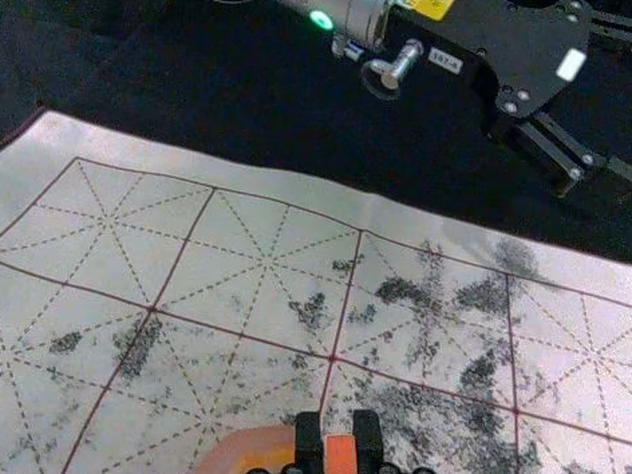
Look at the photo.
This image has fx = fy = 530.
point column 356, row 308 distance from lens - 0.299 m.
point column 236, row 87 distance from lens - 0.443 m.
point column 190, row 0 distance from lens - 0.550 m.
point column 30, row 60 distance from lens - 0.829 m.
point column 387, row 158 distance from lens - 0.407 m.
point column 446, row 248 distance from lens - 0.348 m.
